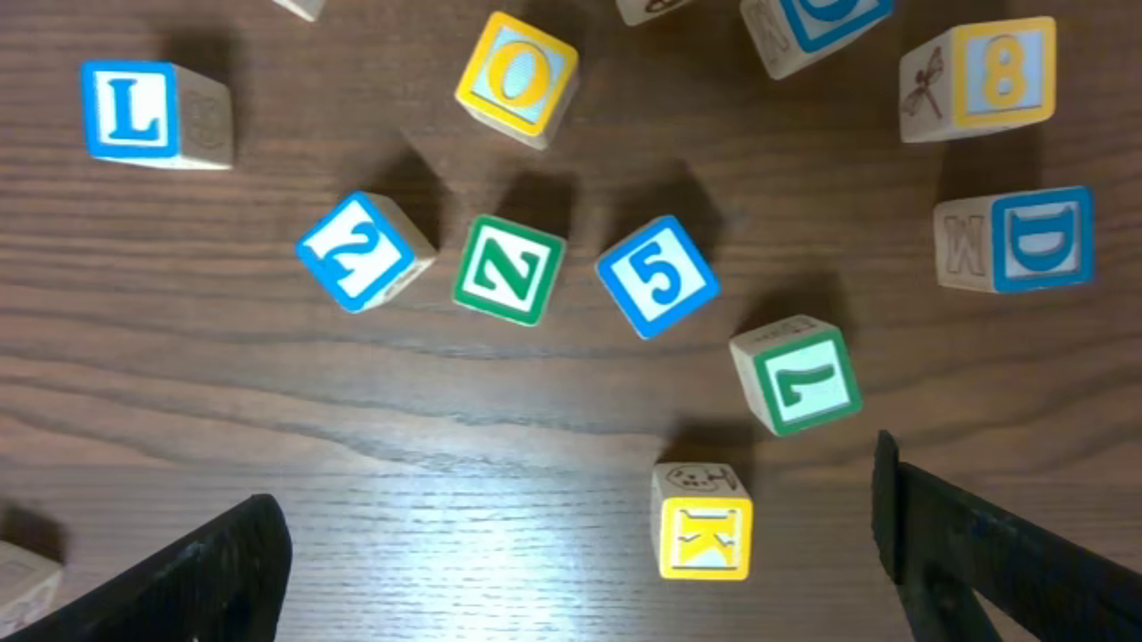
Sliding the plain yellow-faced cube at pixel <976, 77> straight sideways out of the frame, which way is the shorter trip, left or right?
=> Right.
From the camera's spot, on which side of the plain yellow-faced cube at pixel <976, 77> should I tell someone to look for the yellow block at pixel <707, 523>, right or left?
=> Left.
